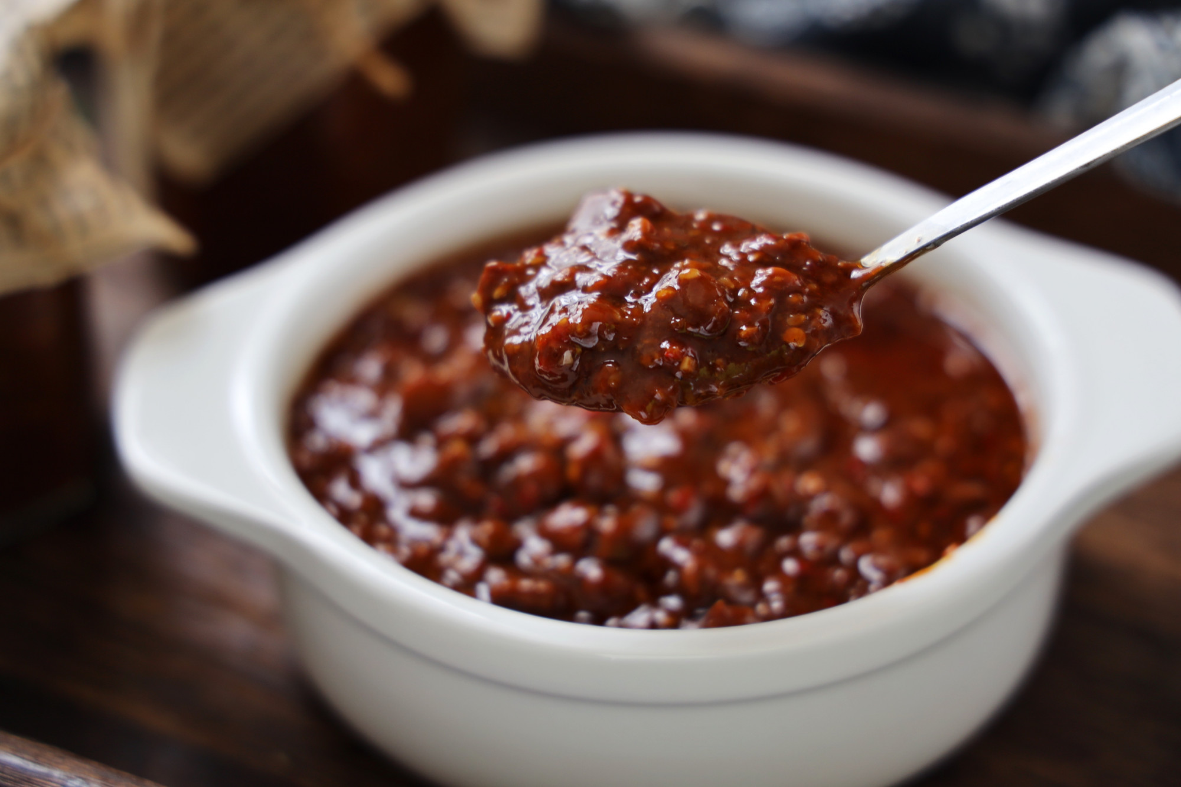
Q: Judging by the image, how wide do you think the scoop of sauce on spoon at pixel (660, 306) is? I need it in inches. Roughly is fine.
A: 1 inch
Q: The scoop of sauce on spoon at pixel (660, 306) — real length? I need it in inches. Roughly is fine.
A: 2 inches
